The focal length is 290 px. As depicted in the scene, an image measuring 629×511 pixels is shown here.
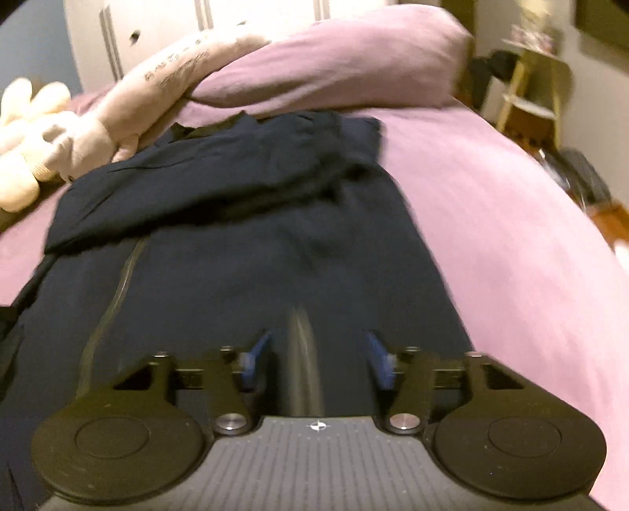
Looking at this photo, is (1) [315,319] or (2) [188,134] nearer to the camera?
(1) [315,319]

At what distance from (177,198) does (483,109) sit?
7.498ft

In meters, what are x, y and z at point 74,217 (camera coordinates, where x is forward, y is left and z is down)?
(0.299, 0.337, -0.068)

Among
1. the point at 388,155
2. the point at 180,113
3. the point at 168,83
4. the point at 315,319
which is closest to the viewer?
the point at 315,319

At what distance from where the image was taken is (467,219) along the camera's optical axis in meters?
0.26

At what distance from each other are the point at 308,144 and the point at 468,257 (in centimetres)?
20.8

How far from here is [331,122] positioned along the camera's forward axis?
32.6 cm

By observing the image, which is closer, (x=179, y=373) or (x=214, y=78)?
(x=179, y=373)

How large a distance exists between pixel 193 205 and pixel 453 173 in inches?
12.17

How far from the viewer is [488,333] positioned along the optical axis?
0.579 ft

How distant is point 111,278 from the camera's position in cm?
24.1

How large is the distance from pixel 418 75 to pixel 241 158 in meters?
0.40

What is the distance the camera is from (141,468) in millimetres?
37

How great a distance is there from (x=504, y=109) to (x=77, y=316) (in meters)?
2.35

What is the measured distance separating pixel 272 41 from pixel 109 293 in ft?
2.31

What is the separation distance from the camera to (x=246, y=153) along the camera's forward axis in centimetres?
31.7

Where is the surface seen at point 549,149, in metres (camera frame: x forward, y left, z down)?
(1.339, -1.519, -0.766)

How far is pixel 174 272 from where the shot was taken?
0.750 ft

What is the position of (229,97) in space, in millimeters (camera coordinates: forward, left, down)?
(515, 180, -351)

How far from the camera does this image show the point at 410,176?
328 millimetres

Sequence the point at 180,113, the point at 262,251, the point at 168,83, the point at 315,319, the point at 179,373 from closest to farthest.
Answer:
1. the point at 179,373
2. the point at 315,319
3. the point at 262,251
4. the point at 168,83
5. the point at 180,113

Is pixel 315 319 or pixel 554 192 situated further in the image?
pixel 554 192

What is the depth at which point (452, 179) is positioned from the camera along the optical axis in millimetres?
317
